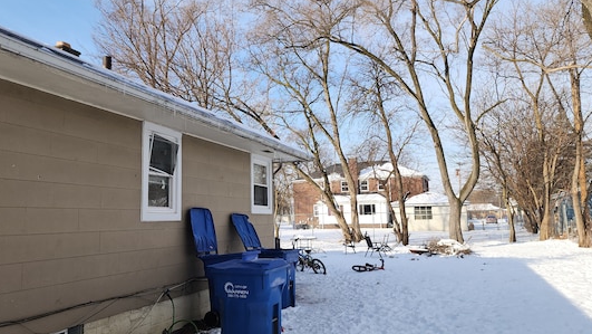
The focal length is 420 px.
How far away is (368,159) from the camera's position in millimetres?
27811

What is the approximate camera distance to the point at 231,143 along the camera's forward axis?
23.7ft

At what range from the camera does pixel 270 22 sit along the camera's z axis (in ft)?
58.9

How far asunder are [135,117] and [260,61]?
620 inches

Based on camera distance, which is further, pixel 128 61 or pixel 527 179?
pixel 527 179

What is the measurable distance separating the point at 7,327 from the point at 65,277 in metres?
0.65

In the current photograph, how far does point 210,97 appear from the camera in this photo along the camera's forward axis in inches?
758

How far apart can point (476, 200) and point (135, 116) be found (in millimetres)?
64826

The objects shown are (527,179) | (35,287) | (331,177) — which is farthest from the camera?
(331,177)

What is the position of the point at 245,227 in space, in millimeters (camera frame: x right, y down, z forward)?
(-904, 1077, 7526)

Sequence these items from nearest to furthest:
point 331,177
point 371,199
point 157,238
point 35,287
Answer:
point 35,287, point 157,238, point 371,199, point 331,177

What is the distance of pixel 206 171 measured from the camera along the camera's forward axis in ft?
21.9

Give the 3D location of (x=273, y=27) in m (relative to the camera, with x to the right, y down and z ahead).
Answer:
(-0.97, -6.03, 18.06)

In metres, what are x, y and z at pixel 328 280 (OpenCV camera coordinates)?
(0.73, 2.61, 9.75)

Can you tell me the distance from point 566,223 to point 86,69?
21.7 m

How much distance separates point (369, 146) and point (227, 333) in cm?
2325

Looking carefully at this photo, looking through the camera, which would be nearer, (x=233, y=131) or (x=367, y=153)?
(x=233, y=131)

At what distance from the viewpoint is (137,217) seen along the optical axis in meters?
5.08

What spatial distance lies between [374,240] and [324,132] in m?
7.87

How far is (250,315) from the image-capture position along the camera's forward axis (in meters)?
4.28

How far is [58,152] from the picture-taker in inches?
161

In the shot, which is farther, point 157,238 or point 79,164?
point 157,238

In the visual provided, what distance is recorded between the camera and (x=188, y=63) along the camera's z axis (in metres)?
18.8
